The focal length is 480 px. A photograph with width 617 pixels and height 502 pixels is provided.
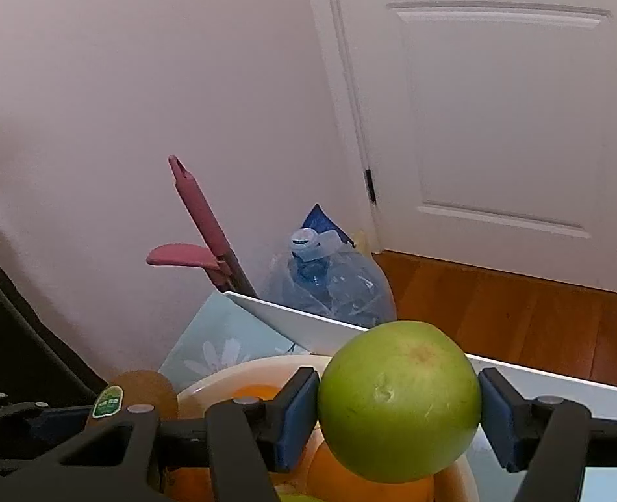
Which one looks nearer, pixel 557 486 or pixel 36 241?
pixel 557 486

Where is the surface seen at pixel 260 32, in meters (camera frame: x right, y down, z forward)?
(-0.119, -0.477, 0.993)

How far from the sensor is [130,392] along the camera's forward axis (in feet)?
0.714

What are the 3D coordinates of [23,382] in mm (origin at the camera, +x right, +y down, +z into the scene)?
(-347, 149, 490)

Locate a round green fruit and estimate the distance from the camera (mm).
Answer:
[397, 400], 117 mm

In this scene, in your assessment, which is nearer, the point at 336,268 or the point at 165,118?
the point at 165,118

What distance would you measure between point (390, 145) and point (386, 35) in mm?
316

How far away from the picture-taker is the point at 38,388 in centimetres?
50.8

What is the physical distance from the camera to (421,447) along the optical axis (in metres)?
0.116

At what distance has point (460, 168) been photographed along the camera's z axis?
1.208 m

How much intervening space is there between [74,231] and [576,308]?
1.231 metres

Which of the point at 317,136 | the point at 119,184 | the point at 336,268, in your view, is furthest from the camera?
the point at 317,136

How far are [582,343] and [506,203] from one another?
0.428 m

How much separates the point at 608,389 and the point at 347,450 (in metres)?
0.167

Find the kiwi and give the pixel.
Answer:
(134, 393)

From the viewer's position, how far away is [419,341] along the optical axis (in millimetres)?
127

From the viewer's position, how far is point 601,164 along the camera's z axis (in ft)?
3.190

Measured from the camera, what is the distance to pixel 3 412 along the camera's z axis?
0.634 feet

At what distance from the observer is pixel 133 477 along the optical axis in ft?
0.221
